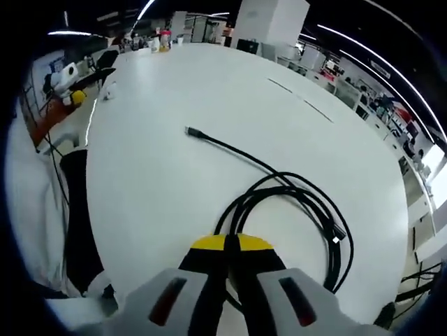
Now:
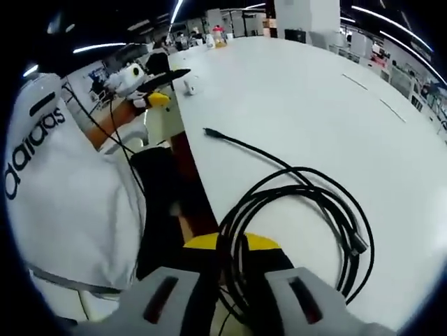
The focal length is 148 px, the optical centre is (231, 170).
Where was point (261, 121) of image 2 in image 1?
[148, 124]
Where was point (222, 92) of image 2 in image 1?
[133, 98]
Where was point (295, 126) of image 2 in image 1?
[177, 127]
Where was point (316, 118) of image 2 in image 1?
[206, 119]
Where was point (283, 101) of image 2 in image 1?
[181, 104]
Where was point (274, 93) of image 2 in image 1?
[176, 97]
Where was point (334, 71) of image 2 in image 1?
[262, 76]
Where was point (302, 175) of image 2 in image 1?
moved
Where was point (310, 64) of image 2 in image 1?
[238, 70]
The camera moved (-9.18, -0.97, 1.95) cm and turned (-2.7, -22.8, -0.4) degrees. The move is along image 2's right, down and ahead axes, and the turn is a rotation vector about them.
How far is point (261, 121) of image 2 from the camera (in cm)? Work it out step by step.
Same point in image 1: (148, 124)
Lens distortion: too large to triangulate
Depth ≈ 21.8 cm
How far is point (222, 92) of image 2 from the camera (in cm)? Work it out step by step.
Same point in image 1: (133, 98)
Lens distortion: too large to triangulate
Depth ≈ 29.5 cm
